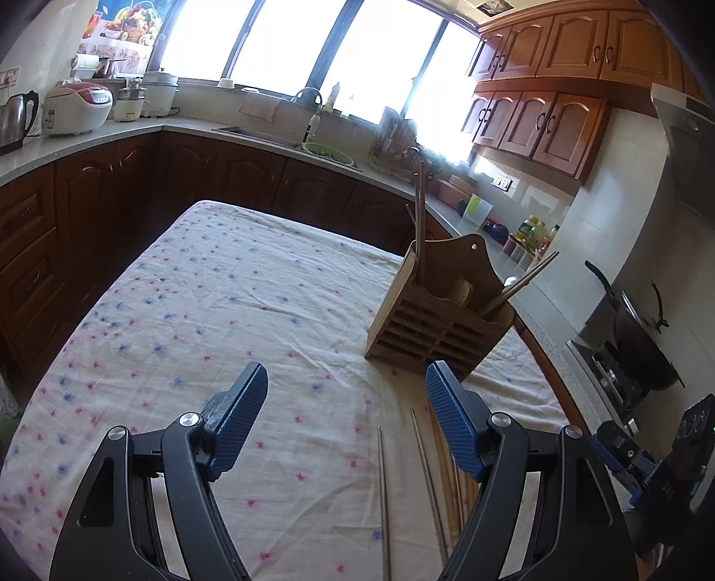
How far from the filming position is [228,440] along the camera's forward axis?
73 mm

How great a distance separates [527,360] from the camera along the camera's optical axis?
490 mm

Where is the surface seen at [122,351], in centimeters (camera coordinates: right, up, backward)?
(-21.9, -5.7, -20.3)

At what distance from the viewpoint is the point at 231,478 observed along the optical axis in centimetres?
16.5

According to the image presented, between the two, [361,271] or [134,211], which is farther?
[134,211]

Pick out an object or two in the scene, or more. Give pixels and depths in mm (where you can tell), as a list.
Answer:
- sink (268, 132): 1521 mm
- rice cooker (76, 107)
- wooden slatted utensil holder (436, 326): 302 mm
- kettle (14, 119)
- stove (607, 377)
- dish rack (398, 139): 1452 mm

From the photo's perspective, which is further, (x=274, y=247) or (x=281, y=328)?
(x=274, y=247)

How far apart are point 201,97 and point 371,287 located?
1873mm

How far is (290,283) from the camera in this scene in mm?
408

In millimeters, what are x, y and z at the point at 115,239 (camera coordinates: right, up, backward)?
(-1076, 255, -950)

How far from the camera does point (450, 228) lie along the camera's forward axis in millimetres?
1042

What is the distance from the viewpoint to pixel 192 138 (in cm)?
104.6

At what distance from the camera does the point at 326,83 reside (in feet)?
4.979

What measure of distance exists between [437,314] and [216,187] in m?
1.308

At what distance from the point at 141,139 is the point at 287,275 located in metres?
1.172

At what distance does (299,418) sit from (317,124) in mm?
1655

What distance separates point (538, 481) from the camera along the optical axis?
23.9 centimetres
